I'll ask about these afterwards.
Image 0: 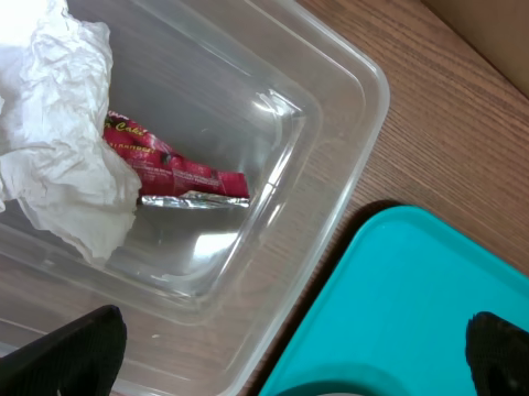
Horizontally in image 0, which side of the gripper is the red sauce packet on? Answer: left
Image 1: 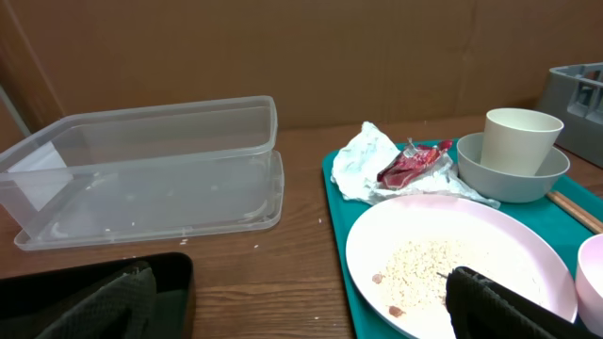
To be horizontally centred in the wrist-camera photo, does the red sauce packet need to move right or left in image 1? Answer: left
